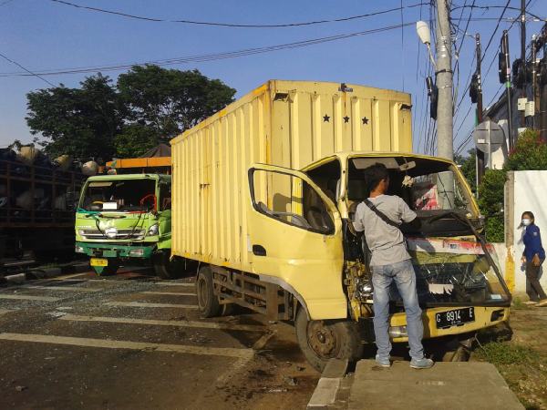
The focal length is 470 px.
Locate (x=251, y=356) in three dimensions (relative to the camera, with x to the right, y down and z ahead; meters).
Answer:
(-0.25, 1.71, 5.31)

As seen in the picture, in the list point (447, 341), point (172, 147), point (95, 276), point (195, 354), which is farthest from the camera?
point (95, 276)

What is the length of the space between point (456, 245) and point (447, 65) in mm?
5042

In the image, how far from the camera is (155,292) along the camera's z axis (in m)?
9.55

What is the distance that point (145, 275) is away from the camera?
12266 millimetres

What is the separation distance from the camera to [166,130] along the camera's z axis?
33.1 m

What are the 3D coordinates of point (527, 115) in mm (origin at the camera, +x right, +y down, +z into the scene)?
(9554, -3379, 17734)

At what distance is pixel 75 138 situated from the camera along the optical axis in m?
29.5

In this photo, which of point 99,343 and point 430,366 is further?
point 99,343

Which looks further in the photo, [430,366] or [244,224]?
[244,224]

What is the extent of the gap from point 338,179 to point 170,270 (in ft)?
25.1

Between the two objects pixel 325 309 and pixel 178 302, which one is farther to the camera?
pixel 178 302

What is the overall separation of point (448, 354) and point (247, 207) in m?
2.56

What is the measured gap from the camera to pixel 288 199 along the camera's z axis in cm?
500

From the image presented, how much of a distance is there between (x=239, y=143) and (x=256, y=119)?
0.59 meters

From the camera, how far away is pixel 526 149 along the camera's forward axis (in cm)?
978

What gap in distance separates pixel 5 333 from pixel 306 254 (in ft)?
15.6

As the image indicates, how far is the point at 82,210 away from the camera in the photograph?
1117cm

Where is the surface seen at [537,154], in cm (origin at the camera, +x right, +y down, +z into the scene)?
(504, -97, 901)

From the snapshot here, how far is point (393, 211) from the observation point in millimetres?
3803

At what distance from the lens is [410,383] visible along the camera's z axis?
3.47 metres

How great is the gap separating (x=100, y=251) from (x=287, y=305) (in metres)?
7.32

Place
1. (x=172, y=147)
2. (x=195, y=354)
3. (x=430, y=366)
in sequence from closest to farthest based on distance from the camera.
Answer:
(x=430, y=366) < (x=195, y=354) < (x=172, y=147)
